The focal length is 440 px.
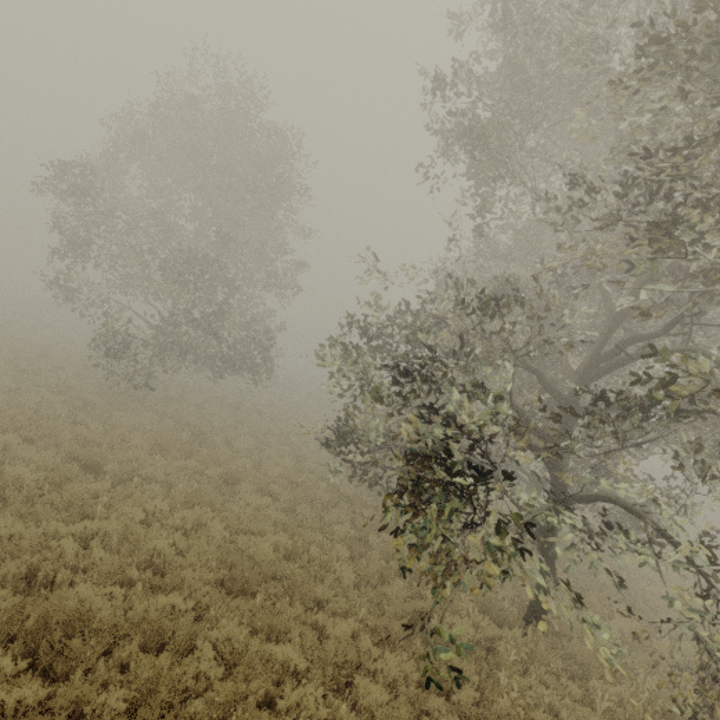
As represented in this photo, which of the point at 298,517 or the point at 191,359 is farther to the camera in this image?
the point at 191,359

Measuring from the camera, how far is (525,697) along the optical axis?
721 cm

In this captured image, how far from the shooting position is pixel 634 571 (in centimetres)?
1680

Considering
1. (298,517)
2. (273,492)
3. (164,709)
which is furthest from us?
(273,492)

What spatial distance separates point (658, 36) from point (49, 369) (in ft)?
81.0

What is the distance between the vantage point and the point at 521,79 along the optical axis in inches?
375

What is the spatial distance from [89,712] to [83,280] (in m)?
22.4

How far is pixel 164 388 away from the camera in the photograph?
969 inches

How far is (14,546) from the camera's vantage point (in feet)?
23.9

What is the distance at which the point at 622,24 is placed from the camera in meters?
7.07

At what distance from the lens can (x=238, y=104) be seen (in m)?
19.7

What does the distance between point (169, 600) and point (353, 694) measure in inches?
121

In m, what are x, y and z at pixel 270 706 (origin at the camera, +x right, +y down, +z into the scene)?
(-1.19, 4.65, 6.32)

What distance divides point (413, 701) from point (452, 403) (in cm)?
475

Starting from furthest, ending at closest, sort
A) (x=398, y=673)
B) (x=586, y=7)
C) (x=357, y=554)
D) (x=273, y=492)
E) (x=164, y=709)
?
(x=273, y=492), (x=357, y=554), (x=586, y=7), (x=398, y=673), (x=164, y=709)

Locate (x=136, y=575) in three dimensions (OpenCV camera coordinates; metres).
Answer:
(-3.83, 3.67, 7.95)

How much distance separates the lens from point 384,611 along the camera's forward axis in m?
9.14

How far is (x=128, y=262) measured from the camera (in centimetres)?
2031

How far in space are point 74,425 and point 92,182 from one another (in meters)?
12.7

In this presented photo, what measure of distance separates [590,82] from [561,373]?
744 cm

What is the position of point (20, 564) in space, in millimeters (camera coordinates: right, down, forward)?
(-4919, 2932, 6732)

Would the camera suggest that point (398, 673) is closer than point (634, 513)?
Yes

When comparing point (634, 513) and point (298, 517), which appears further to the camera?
point (298, 517)
